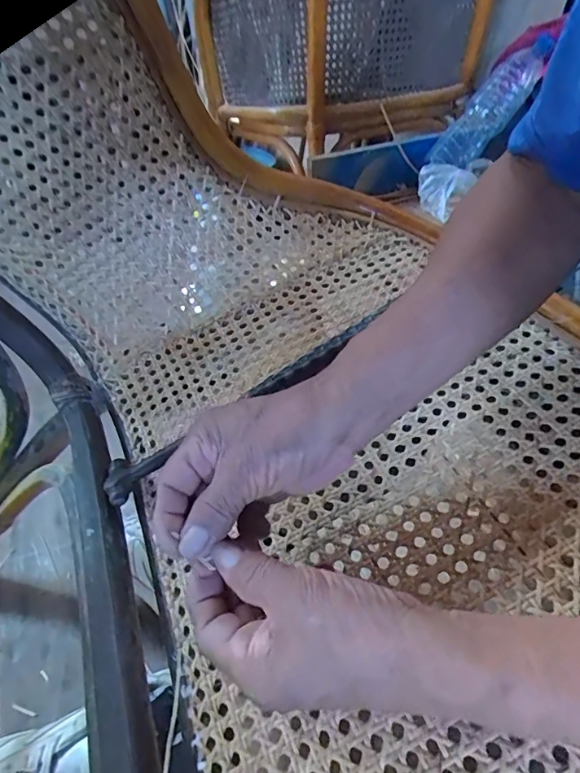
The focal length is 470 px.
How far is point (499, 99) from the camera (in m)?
0.792
